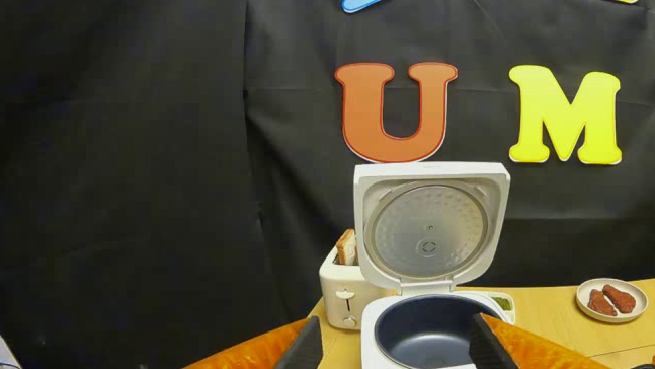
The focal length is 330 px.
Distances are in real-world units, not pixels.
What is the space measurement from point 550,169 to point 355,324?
0.624 metres

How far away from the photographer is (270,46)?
32.18 inches

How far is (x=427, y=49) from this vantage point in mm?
714

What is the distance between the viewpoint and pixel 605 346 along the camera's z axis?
34.6cm

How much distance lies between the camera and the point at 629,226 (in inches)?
23.61

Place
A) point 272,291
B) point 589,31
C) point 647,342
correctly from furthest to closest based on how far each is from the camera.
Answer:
point 272,291 → point 589,31 → point 647,342

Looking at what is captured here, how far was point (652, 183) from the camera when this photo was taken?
1.800 feet

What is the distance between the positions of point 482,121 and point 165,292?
0.872 metres

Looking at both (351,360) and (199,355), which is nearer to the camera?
(351,360)

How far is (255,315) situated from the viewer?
33.50 inches

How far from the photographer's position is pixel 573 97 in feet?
1.997

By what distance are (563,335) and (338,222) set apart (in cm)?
62.3

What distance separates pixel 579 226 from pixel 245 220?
903 mm

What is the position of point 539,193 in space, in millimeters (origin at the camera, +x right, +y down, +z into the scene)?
(525, 27, 683)

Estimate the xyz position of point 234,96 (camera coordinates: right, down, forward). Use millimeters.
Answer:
(-255, -254, 803)

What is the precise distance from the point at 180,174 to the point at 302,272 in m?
0.471

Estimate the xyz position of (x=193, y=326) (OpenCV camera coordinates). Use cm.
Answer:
(-34.9, 38.1, 67.3)

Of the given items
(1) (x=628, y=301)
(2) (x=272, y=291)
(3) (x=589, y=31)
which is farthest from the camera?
(2) (x=272, y=291)

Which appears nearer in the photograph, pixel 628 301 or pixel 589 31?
pixel 628 301

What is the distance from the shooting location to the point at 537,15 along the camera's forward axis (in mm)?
592

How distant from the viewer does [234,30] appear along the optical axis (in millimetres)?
768

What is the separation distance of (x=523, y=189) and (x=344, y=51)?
24.22 inches

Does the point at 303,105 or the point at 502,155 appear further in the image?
the point at 303,105
